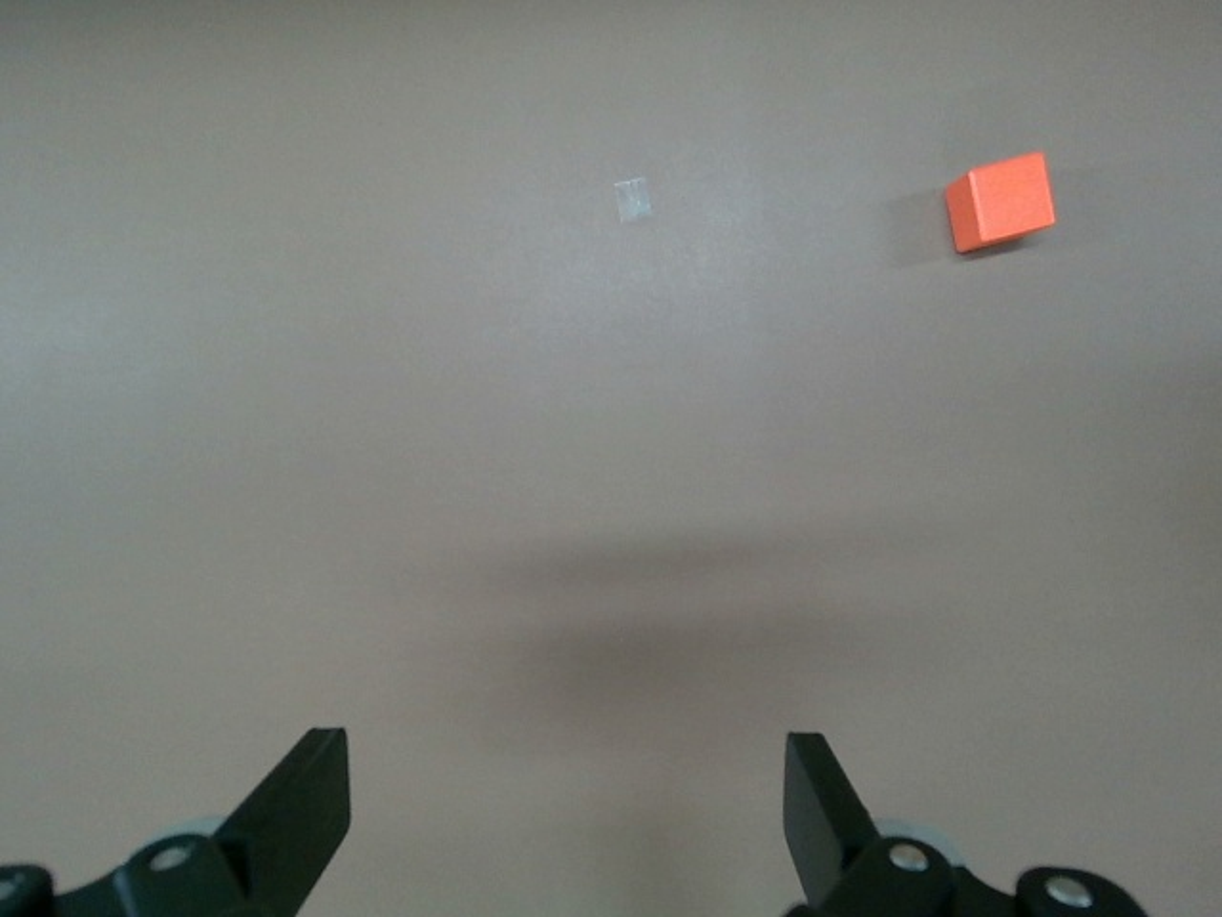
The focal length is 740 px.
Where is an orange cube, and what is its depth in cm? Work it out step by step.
Location: (999, 201)
Edges: (990, 165), (1009, 239)
Size in the image = √((1009 - 990)² + (239 - 165)²) = 76 px
Real size ≈ 5.1 cm
Distance from the camera = focal length × real size / size in the image = 740 × 5.1 / 76 = 49.7 cm
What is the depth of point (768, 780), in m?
0.60
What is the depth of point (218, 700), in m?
0.64
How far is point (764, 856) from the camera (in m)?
0.61
